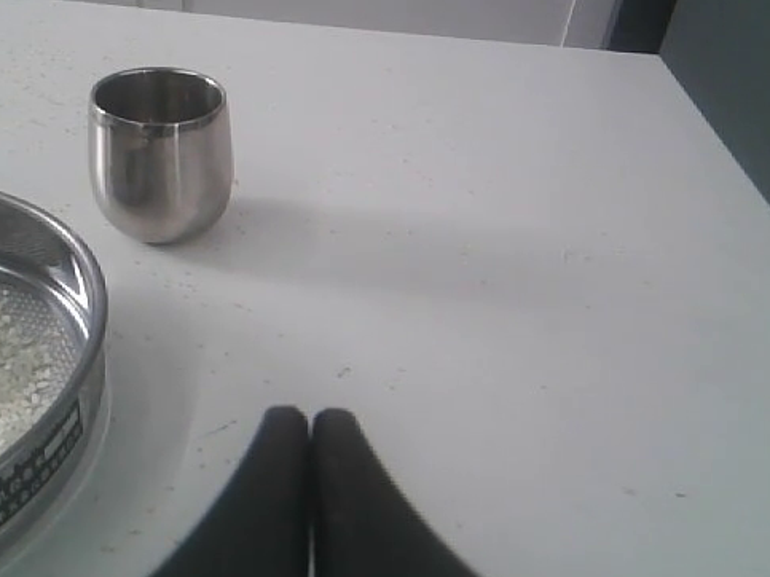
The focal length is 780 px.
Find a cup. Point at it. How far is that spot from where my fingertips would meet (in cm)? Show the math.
Where the fingertips would meet: at (313, 483), depth ≈ 12.0 cm
Cup: at (161, 150), depth ≈ 36.6 cm
Forward = object depth - fingertip depth = 36.6 - 12.0 = 24.6 cm
Right of the fingertips ≈ -6.7 cm
Down from the fingertips ≈ -8.6 cm
Distance = √(forward² + right² + down²) = √(24.6² + (-6.7)² + (-8.6)²) = 26.9 cm
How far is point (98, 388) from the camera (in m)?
0.30
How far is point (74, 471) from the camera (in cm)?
28.5
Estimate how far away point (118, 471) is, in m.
0.30
